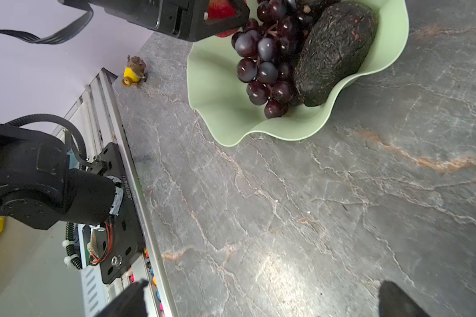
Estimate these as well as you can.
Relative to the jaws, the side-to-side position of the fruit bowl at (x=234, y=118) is 2.2 centimetres to the left.
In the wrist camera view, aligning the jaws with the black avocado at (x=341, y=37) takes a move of 6.3 centimetres to the right and 6.4 centimetres up.
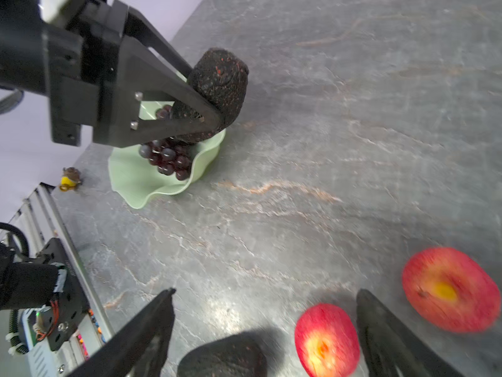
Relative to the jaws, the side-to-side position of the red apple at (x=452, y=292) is 13.3 centimetres to the right.
